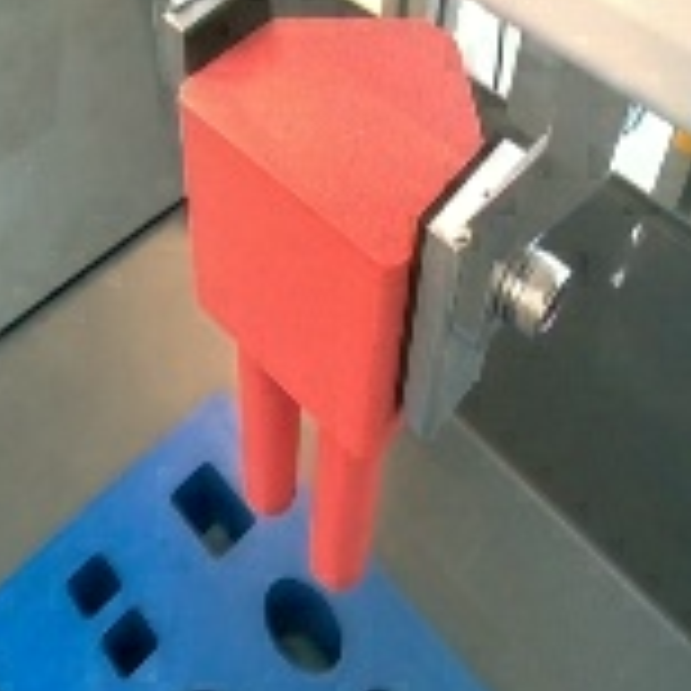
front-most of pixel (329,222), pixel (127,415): pixel (329,222)
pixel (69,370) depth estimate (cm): 49
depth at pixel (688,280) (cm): 34
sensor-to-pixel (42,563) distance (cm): 35
